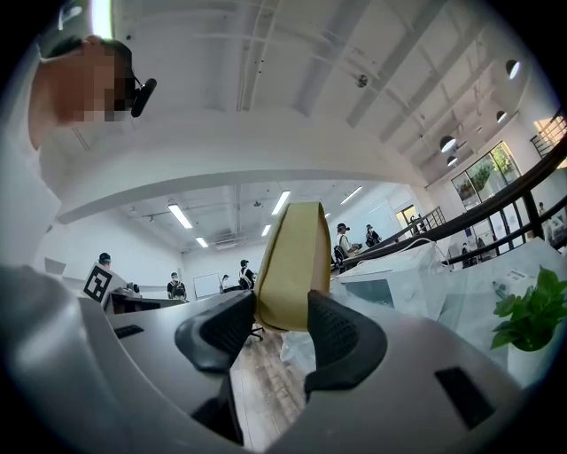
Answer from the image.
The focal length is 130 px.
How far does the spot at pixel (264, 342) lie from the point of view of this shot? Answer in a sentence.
The spot at pixel (264, 342) has a depth from the camera of 183 cm.
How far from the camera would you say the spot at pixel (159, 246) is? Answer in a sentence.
From the viewpoint of this photo, the spot at pixel (159, 246) is 386 cm away.
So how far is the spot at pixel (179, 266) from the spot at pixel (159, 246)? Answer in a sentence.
The distance from the spot at pixel (179, 266) to the spot at pixel (159, 246) is 160 cm.
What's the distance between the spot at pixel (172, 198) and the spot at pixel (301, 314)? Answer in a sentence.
A straight line from the spot at pixel (172, 198) to the spot at pixel (301, 314) would be 389 cm long.
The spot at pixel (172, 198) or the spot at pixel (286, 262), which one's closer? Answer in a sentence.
Of the spot at pixel (286, 262) and the spot at pixel (172, 198), the shallower in depth is the spot at pixel (286, 262).
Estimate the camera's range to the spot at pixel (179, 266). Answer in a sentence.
Along the camera's viewing axis, the spot at pixel (179, 266) is 504 cm out.
